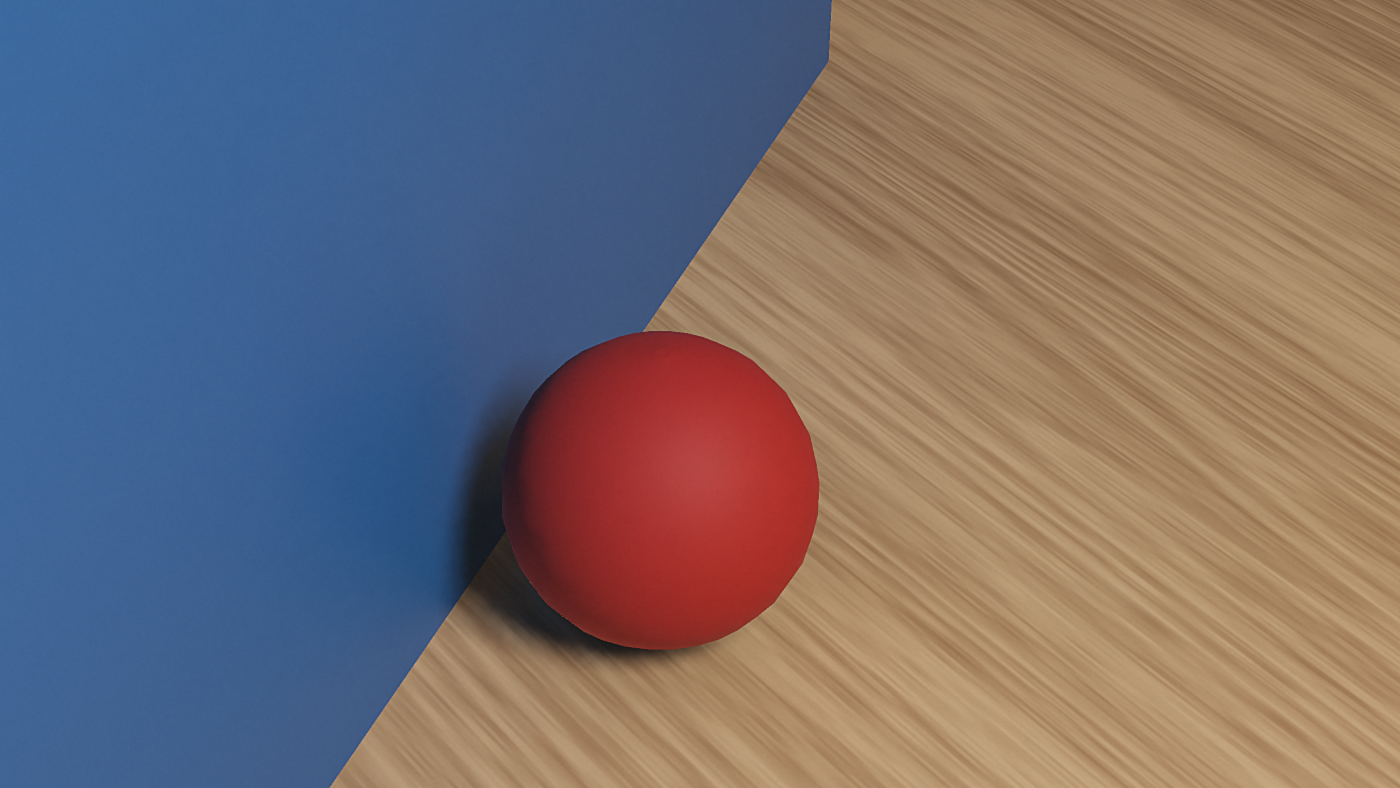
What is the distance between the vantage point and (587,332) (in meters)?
0.529

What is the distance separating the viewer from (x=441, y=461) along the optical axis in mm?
468

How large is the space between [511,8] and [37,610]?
0.491 ft

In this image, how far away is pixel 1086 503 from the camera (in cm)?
51.7

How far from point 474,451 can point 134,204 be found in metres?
0.139

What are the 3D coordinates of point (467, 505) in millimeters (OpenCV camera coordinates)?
(-37, 18, 484)

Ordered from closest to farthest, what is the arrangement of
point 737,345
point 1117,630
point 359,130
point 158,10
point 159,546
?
1. point 158,10
2. point 159,546
3. point 359,130
4. point 1117,630
5. point 737,345

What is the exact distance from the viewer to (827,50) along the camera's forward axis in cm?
66.1

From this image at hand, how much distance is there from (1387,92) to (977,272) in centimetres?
12.7

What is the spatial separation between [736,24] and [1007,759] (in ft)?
0.603

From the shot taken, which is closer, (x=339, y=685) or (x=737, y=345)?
(x=339, y=685)

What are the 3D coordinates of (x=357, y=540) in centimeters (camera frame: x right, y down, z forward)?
(-4.9, 2.1, 43.9)

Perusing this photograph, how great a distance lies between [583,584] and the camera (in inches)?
17.90

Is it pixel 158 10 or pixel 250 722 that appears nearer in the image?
pixel 158 10

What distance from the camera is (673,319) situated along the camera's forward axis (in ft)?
1.859

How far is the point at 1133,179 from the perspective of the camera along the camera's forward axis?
2.033ft

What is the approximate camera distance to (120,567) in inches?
14.34
